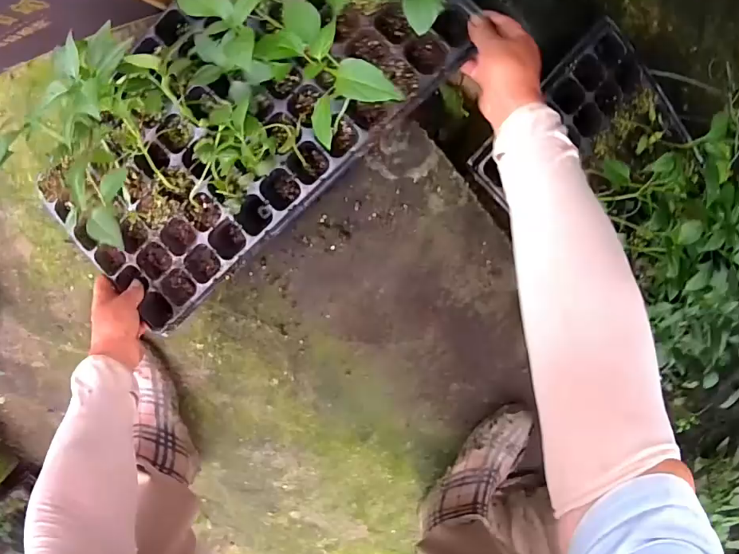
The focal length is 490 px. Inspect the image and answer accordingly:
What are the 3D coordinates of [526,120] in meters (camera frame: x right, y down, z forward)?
(0.128, -0.121, 0.363)

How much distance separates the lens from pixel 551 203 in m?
0.335

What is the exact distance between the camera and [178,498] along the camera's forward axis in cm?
51.0

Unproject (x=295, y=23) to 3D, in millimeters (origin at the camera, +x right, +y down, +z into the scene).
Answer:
(-54, -203, 354)

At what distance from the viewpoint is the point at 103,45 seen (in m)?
0.371

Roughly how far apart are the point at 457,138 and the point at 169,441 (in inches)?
22.69

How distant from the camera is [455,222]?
0.585 m

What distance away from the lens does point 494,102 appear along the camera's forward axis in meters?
0.402

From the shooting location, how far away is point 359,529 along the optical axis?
2.567 ft

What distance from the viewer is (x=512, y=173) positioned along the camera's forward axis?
0.376 metres

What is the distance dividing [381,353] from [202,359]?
24.9 centimetres

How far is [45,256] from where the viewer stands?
0.603m

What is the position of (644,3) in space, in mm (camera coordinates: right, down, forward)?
(421, -376, 551)

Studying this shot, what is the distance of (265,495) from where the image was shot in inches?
29.74
